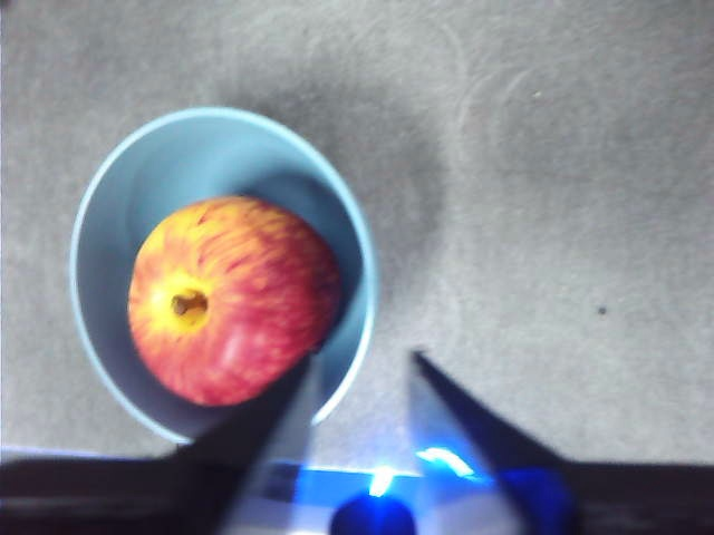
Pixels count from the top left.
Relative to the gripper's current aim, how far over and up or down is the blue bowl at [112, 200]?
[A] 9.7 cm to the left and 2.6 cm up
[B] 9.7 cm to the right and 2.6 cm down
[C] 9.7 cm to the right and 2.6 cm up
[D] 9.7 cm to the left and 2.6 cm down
A
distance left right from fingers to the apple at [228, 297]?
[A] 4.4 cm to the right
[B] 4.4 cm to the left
B
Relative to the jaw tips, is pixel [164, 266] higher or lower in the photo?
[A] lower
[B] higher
B
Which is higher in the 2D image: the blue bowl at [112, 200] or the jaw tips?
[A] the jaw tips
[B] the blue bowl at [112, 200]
B
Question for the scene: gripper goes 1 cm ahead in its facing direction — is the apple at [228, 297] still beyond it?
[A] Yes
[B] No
A
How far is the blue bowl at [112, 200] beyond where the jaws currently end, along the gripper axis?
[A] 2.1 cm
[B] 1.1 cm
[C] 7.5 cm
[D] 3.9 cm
C
